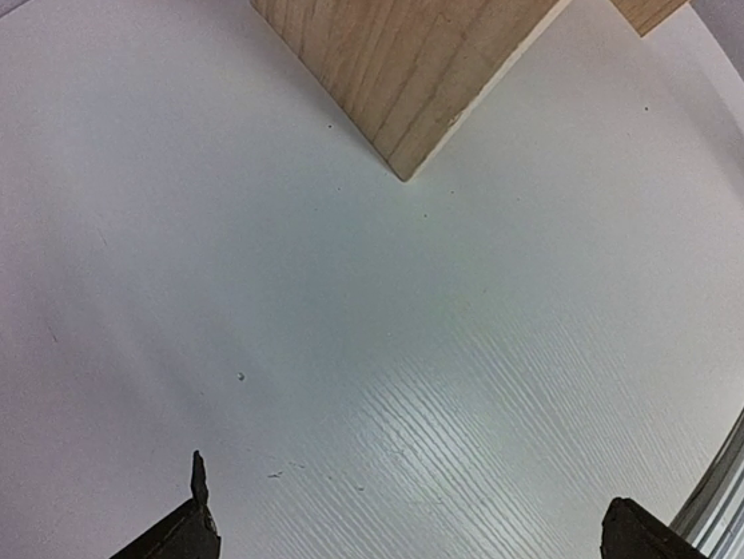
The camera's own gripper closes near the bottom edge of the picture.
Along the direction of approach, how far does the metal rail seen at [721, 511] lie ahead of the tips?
approximately 16.4 centimetres
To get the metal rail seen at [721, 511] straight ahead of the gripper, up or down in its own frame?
down
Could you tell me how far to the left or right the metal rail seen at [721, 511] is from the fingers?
right: 30.8 centimetres
